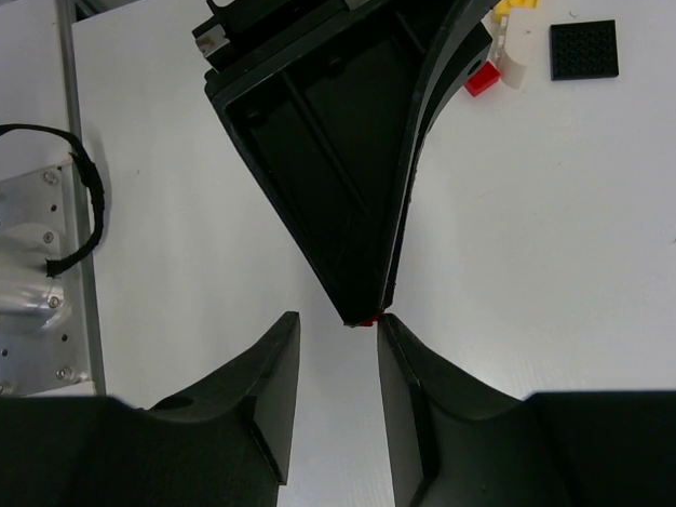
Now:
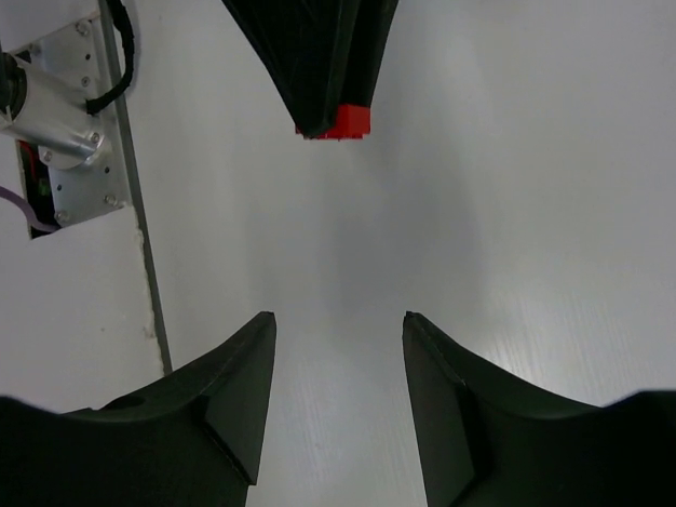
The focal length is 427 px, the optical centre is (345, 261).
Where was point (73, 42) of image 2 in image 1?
[38, 192]
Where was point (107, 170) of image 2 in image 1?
[64, 337]
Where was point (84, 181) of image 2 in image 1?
[36, 348]
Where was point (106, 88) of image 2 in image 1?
[72, 247]
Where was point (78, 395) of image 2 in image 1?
out of view
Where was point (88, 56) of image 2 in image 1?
[53, 207]
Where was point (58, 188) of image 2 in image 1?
[3, 354]
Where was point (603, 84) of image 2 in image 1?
[603, 293]
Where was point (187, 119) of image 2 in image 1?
[161, 286]
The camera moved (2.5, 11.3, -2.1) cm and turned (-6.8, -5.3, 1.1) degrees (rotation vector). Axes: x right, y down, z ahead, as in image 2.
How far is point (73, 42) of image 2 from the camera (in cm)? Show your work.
Same point in image 1: (38, 192)
Lens distortion: small
Without the rotation = (38, 192) rotated by (6.8, 5.3, -1.1) degrees = (86, 150)
Disparity in y = 150 - 42 = 108 px
Pixels from centre = 150 - 261 = -111 px
Depth = (focal length * move down - pixels from centre * move ahead) / disparity = (427 * 11.3 - (-111) * (-2.1)) / 108 = (4825.1 - 233.1) / 108 = 4592 / 108 = 42.5 cm
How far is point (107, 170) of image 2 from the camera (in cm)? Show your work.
Same point in image 1: (64, 337)
Lens distortion: small
Without the rotation = (64, 337) rotated by (6.8, 5.3, -1.1) degrees = (122, 288)
Disparity in y = 288 - 170 = 118 px
Pixels from centre = 288 - 261 = 27 px
Depth = (focal length * move down - pixels from centre * move ahead) / disparity = (427 * 11.3 - 27 * (-2.1)) / 118 = (4825.1 - (-56.7)) / 118 = 4881.8 / 118 = 41.4 cm
